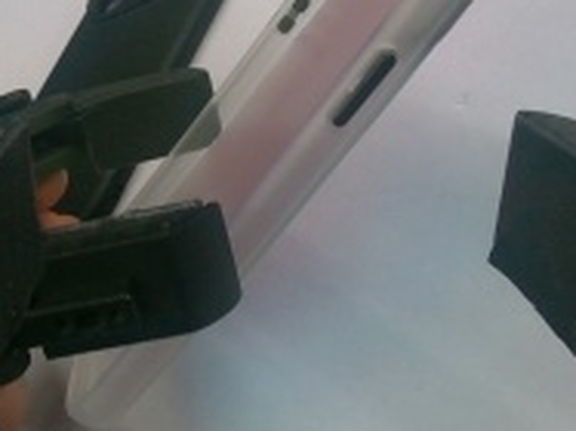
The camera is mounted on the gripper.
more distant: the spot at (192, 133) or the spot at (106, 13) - The spot at (106, 13).
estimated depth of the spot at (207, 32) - 0.30 m.
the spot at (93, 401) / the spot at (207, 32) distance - 0.19 m.
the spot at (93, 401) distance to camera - 0.16 m.
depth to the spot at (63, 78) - 0.31 m.
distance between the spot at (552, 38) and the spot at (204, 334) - 0.15 m.
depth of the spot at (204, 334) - 0.24 m.
